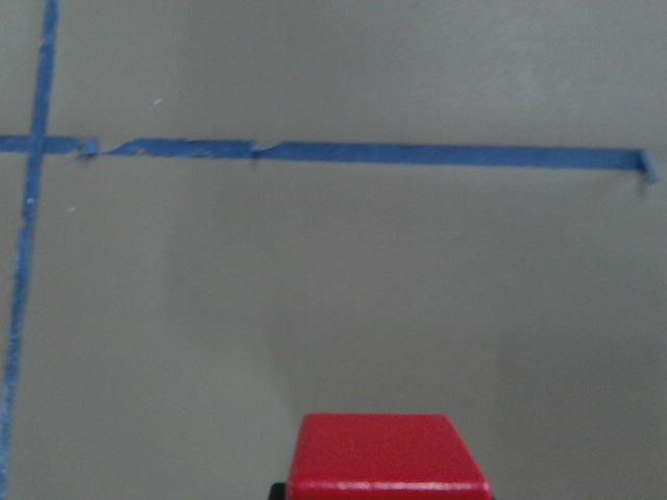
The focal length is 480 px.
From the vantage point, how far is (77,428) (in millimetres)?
249

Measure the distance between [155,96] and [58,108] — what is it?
5.8 centimetres

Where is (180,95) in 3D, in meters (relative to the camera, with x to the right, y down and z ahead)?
(-0.082, -0.082, 0.256)

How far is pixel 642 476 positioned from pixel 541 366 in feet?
0.203

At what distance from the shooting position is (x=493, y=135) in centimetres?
22.9

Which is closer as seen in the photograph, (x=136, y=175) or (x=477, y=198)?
(x=477, y=198)

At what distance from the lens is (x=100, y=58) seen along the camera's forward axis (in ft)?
0.873

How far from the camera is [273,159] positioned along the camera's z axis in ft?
0.804

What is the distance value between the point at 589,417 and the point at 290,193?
0.172m

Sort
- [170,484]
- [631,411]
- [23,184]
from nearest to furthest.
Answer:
[631,411]
[170,484]
[23,184]

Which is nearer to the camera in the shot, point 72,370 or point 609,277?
point 609,277

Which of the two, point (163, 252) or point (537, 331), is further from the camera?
point (163, 252)

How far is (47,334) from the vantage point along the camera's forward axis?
0.257 m

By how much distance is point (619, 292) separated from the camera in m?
0.215

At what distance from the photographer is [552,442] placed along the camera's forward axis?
0.215 metres

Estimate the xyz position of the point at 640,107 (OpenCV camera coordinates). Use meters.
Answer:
(0.139, -0.064, 0.219)

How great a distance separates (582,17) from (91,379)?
0.302 m

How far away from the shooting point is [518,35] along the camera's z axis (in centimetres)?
23.0

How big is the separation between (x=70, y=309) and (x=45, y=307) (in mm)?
15

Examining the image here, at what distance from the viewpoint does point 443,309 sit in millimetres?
226

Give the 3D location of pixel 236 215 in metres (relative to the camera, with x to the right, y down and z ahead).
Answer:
(-0.050, -0.017, 0.246)

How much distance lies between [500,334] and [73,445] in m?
0.222

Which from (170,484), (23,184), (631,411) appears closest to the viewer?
(631,411)
